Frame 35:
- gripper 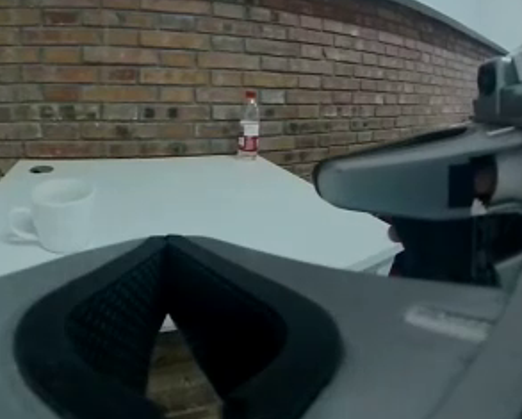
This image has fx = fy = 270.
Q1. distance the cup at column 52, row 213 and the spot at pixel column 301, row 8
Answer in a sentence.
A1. The spot at pixel column 301, row 8 lies at a distance from the cup at column 52, row 213 of about 1.03 m.

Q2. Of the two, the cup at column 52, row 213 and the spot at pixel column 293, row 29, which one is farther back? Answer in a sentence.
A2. Ranking the cup at column 52, row 213 and the spot at pixel column 293, row 29 by depth, the farther comes out as the spot at pixel column 293, row 29.

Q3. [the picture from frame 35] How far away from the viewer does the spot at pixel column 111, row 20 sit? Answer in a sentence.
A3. The depth of the spot at pixel column 111, row 20 is 0.54 m.

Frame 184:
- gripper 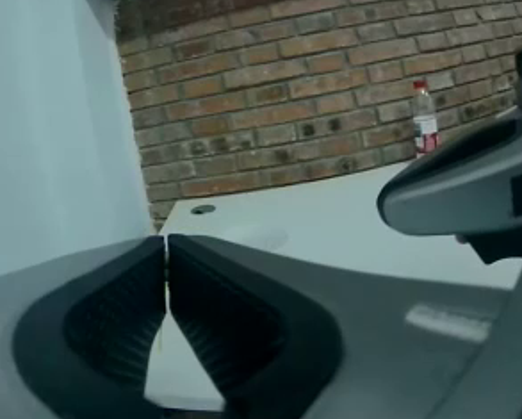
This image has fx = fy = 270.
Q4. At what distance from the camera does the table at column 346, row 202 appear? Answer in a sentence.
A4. From the lens, the table at column 346, row 202 is about 0.67 m away.

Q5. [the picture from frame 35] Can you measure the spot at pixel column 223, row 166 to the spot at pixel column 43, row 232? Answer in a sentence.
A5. Measured point to point, the spot at pixel column 223, row 166 and the spot at pixel column 43, row 232 are 0.56 m apart.

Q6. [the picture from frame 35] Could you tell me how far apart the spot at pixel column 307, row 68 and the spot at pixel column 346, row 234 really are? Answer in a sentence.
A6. The 3D distance between the spot at pixel column 307, row 68 and the spot at pixel column 346, row 234 comes to 0.69 m.

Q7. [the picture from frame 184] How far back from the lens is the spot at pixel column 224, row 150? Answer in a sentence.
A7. The distance from the camera to the spot at pixel column 224, row 150 is 0.76 m.

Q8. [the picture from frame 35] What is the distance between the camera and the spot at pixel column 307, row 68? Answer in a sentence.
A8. The depth of the spot at pixel column 307, row 68 is 0.96 m.

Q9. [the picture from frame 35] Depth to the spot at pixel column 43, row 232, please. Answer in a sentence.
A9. From the lens, the spot at pixel column 43, row 232 is about 0.31 m away.

